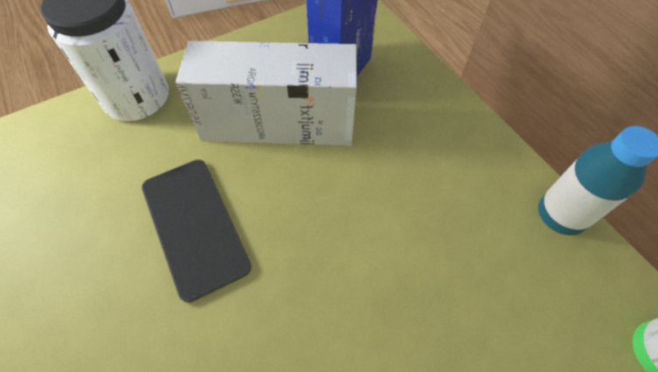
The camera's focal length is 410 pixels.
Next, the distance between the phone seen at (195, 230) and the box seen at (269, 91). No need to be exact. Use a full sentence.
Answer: As the crow flies, the phone seen at (195, 230) to the box seen at (269, 91) is 16 centimeters.
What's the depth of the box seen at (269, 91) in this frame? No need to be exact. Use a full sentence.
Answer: Along the camera's viewing axis, the box seen at (269, 91) is 40 centimeters out.
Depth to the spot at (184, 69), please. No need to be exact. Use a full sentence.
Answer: Looking through the camera, the spot at (184, 69) is about 40 centimeters away.
